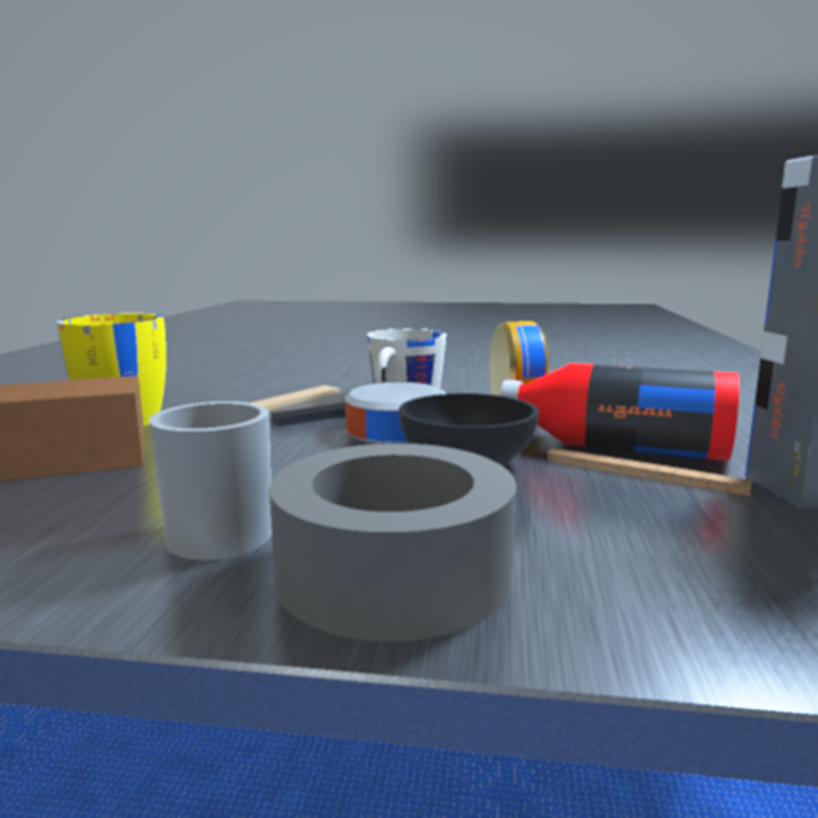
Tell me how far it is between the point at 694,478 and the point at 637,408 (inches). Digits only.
2.6
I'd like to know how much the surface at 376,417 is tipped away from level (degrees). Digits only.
89
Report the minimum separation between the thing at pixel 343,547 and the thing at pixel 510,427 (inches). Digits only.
2.4
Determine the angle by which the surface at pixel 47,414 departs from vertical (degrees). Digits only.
0
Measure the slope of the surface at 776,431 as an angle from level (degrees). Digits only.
90
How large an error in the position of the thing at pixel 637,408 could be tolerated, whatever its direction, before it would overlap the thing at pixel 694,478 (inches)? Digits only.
0.6
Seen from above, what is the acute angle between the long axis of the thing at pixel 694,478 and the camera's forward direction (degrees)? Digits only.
59
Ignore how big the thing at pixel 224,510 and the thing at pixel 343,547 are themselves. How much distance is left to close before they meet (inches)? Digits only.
0.7
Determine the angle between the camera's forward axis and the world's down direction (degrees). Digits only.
76
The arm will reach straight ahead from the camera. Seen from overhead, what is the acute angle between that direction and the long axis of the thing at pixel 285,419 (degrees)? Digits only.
59
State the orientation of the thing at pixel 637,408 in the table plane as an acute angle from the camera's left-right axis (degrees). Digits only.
21
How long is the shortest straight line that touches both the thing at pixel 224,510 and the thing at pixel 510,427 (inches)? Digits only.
4.3
